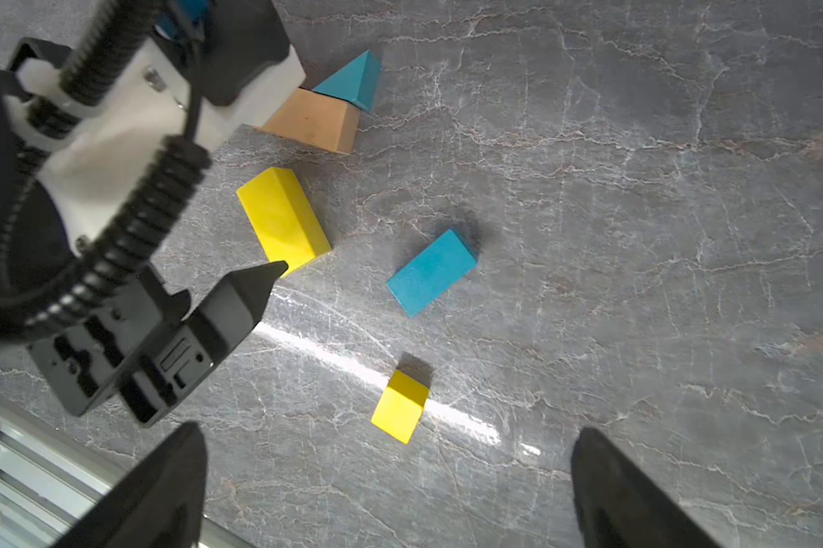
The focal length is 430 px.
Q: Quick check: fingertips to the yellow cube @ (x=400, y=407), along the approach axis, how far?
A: 4.6 inches
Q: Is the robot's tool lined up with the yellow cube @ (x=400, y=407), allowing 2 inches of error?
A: No
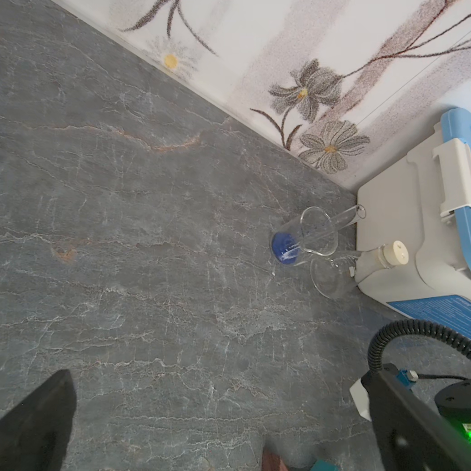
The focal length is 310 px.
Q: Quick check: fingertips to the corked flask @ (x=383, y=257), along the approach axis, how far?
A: 9.1 inches
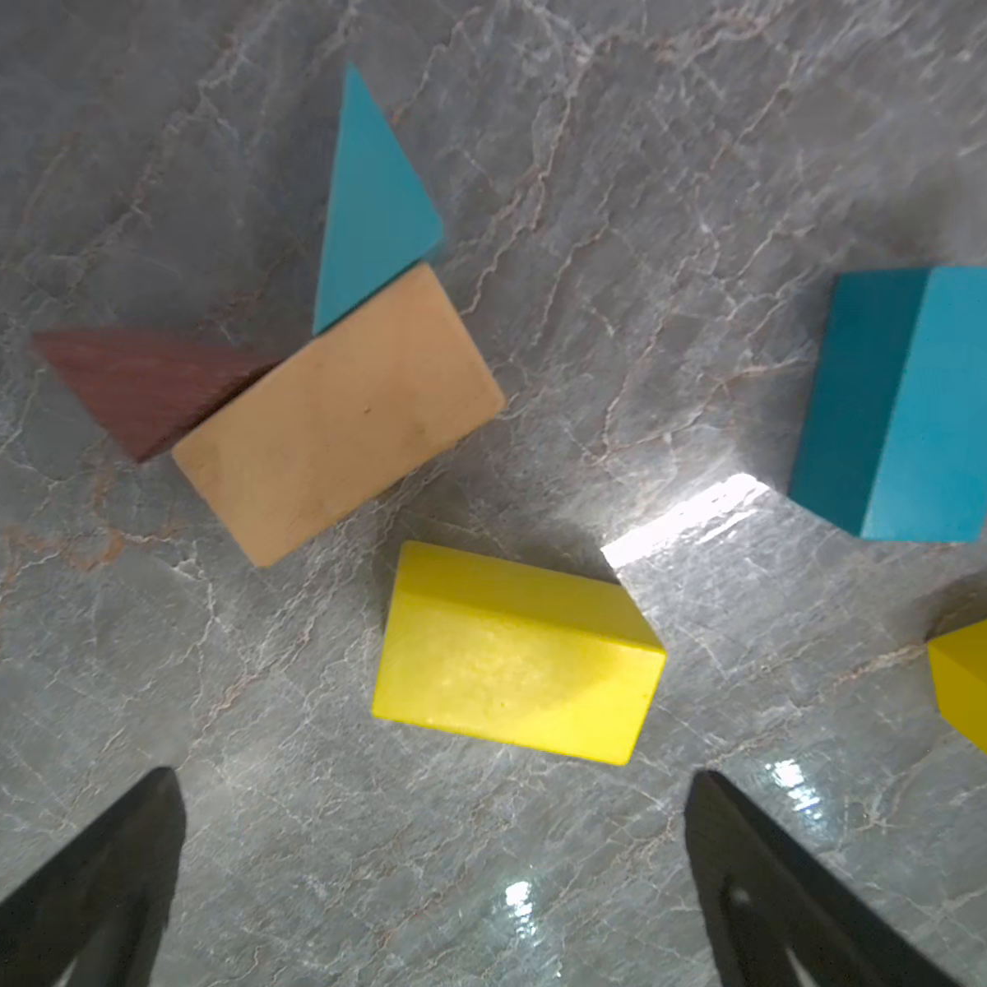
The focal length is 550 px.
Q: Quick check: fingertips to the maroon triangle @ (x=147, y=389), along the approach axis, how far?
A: 1.3 inches
